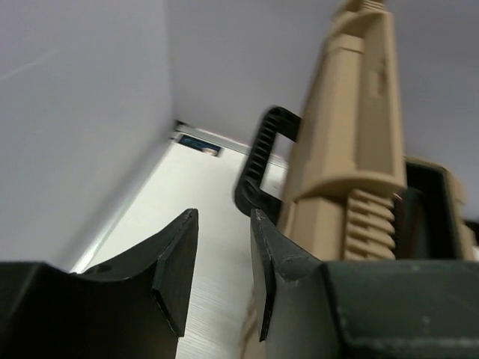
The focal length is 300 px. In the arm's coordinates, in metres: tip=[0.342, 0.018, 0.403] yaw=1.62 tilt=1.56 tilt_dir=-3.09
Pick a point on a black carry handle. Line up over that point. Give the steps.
Black carry handle: pixel (278, 120)
Where the gripper would land: (194, 348)
Error right in the image ≈ 0.068 m
Error up in the image ≈ 0.187 m
Image right, in the arm's axes = (cos(yaw), sin(yaw)) = (cos(1.62), sin(1.62)) = (-0.049, 0.999)
Image up, in the arm's axes = (-sin(yaw), cos(yaw)) = (-0.999, -0.049)
Move = error right · image right + error up · image up = 0.068 · (-0.049, 0.999) + 0.187 · (-0.999, -0.049) = (-0.190, 0.059) m
New position = tip + move = (0.342, 0.018) + (-0.190, 0.059) = (0.152, 0.077) m
Distance to move = √((-0.190)² + 0.059²) = 0.199 m
Lined up before the move (within 0.02 m)? 0.199 ≥ 0.02, so no
